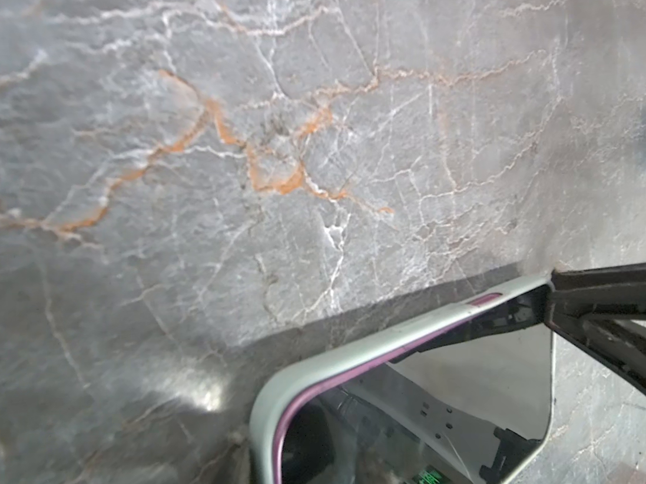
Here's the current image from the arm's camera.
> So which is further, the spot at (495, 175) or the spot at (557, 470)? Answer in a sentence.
Of the spot at (495, 175) and the spot at (557, 470), the more remote from the camera is the spot at (557, 470).
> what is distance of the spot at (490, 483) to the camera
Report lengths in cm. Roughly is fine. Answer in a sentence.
Looking through the camera, the spot at (490, 483) is about 16 cm away.
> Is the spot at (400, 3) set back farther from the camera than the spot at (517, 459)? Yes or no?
No.
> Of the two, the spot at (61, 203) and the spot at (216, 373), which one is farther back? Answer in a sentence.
Between the spot at (61, 203) and the spot at (216, 373), the one lying at greater depth is the spot at (216, 373).
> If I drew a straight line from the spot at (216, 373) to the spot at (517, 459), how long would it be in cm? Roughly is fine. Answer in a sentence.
The segment joining the spot at (216, 373) and the spot at (517, 459) has a length of 15 cm.
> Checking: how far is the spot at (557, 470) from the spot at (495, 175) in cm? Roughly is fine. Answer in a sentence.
The estimated distance from the spot at (495, 175) to the spot at (557, 470) is 17 cm.
